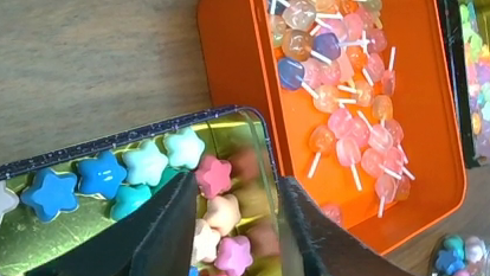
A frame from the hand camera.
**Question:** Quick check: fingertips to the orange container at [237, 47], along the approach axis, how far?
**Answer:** 11 cm

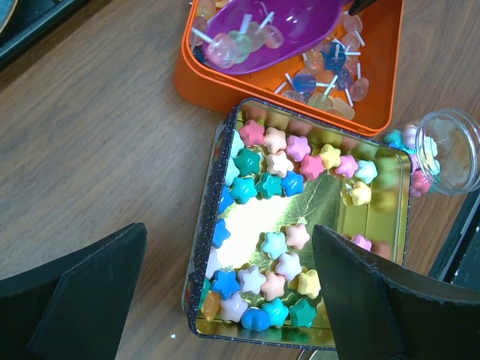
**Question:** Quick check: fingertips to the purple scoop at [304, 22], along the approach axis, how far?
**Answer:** 19 cm

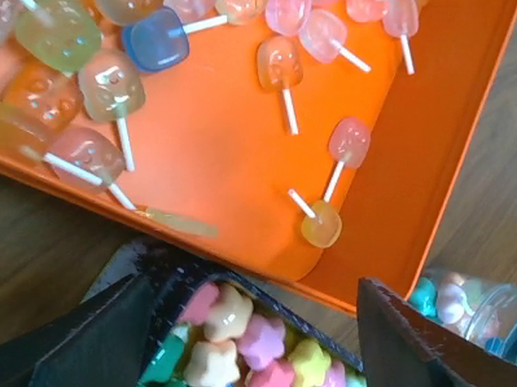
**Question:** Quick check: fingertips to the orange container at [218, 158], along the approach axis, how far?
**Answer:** 7 cm

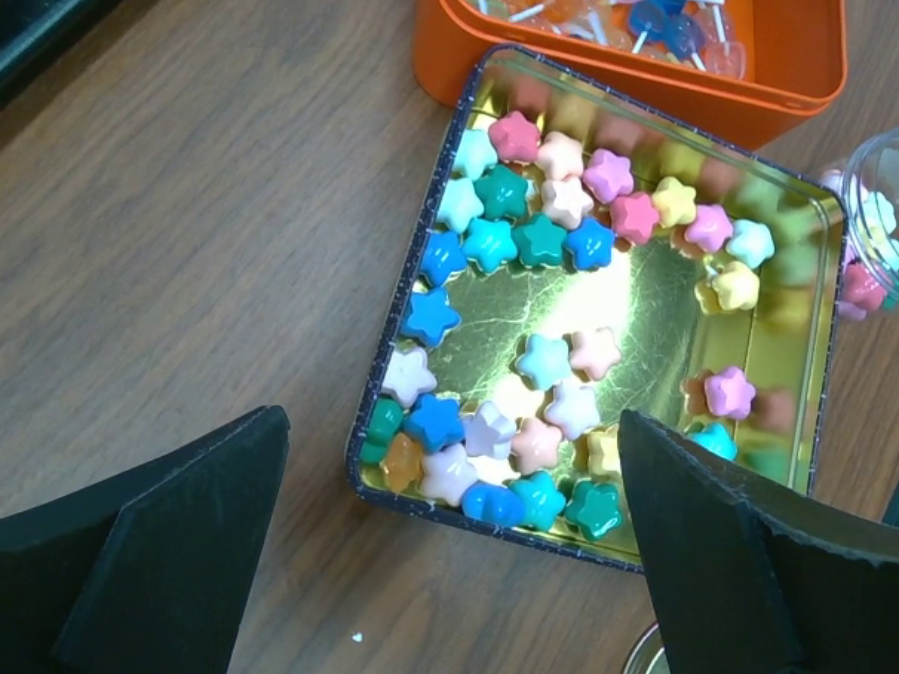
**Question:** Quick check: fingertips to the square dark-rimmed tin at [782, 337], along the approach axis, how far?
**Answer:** 9 cm

